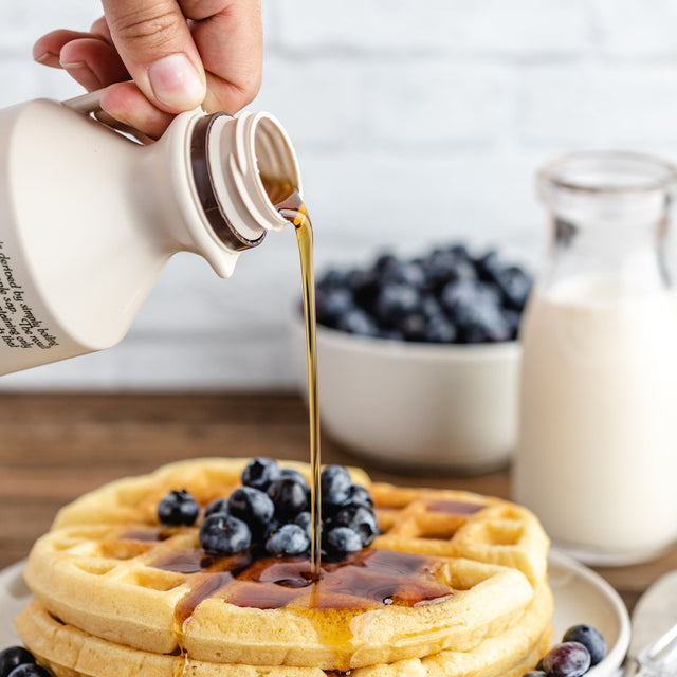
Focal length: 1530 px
Prompt: Estimate depth: the white ceramic bowl @ (416,400).
A. 70.0 centimetres B. 33.7 centimetres
Response: A

Prompt: Estimate depth: the blueberry on plate @ (224,534).
A. 52.4 centimetres B. 104.5 centimetres
Response: A

Prompt: Estimate depth: the bowl of blueberry @ (420,358).
A. 145.2 centimetres B. 69.3 centimetres
Response: B

Prompt: Estimate depth: the top waffle @ (271,599).
A. 23.8 centimetres B. 50.1 centimetres C. 11.3 centimetres D. 5.4 centimetres
Response: B

Prompt: Estimate depth: the spot at pixel (531,207).
A. 169.5 centimetres B. 83.5 centimetres C. 41.2 centimetres D. 344.0 centimetres
Response: B

Prompt: Estimate depth: the spot at pixel (31,161).
A. 14.5 centimetres B. 25.9 centimetres C. 46.2 centimetres D. 82.5 centimetres
Response: C

Prompt: Depth to the spot at pixel (647,79), please.
A. 81.0 centimetres B. 149.8 centimetres
Response: A

Prompt: Compute the norm of the vector from the blueberry on plate @ (224,534) to the bowl of blueberry @ (420,358).
A. 9.6 centimetres B. 2.4 centimetres C. 19.4 centimetres D. 4.8 centimetres
Response: C

